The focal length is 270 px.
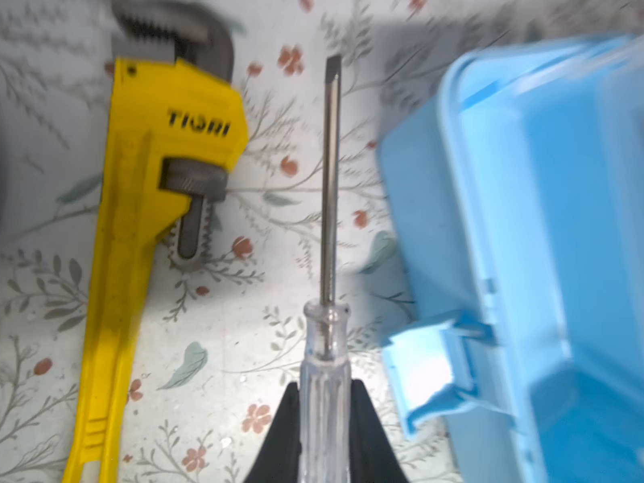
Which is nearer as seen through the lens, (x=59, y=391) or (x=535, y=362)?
(x=59, y=391)

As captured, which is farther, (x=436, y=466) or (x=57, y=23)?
(x=436, y=466)

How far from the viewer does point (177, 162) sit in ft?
0.418

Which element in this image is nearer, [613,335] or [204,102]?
[204,102]

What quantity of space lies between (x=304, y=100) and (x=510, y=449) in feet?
0.680

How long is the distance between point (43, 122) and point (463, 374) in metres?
0.239

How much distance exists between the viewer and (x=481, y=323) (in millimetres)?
127

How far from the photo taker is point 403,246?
0.597 ft

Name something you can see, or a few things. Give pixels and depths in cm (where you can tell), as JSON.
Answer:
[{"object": "clear-handled screwdriver", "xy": [329, 250]}, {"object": "yellow wrench", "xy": [137, 209], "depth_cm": 12.6}]

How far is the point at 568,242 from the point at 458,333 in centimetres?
15.3

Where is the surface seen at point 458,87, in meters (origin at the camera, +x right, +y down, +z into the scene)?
(0.058, -0.061, 0.115)

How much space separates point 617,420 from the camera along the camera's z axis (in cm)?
20.9

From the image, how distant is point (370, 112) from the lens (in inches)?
7.17

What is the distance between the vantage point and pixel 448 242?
0.443 ft

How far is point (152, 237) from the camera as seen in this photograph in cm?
12.7

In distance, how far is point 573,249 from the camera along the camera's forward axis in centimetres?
21.0

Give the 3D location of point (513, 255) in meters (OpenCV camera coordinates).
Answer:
(0.155, 0.011, 0.218)

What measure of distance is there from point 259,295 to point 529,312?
0.221 metres
